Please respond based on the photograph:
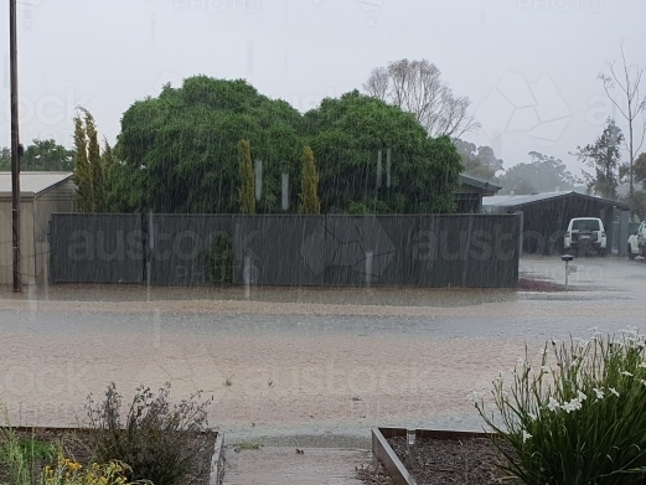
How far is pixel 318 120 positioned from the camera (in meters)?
31.0

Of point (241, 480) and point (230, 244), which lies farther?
point (230, 244)

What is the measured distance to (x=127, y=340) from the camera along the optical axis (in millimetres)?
14675

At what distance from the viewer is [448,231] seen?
26298mm

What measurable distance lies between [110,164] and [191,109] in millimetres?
3059

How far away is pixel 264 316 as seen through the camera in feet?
61.1

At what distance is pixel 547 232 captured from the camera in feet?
160

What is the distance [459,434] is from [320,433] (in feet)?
5.01

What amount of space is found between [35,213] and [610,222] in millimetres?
29664

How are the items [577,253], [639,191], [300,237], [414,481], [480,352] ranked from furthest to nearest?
[639,191], [577,253], [300,237], [480,352], [414,481]

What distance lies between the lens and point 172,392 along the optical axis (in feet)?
34.1

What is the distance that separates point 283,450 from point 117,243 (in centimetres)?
1964

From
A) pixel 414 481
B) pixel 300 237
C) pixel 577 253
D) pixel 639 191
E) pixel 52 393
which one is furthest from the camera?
pixel 639 191

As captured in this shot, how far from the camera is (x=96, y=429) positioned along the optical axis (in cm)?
638

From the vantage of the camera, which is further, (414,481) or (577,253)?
(577,253)

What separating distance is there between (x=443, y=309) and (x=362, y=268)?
6208mm

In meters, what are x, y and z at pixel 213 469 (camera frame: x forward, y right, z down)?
(6.65, -0.71, 1.48)

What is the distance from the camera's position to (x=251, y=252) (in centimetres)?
2635

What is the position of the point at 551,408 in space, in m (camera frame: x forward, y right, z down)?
(5.58, 1.22, 0.89)

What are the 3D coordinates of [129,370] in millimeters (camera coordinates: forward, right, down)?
(11717, -2222, 1465)

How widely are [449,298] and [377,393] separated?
43.2 ft

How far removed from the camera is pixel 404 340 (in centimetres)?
1523
